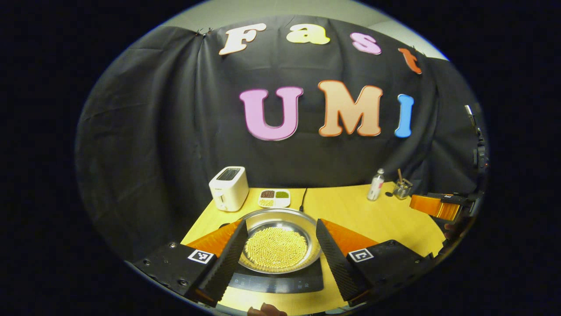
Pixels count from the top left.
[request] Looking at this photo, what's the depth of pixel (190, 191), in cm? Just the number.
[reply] 68.3
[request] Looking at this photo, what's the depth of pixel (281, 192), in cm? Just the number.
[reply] 69.6
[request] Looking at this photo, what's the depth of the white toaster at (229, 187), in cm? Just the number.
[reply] 50.7
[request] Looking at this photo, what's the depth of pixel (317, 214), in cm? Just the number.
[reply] 53.9
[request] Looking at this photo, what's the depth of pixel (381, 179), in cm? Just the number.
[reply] 52.3
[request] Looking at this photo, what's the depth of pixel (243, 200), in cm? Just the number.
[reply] 61.9
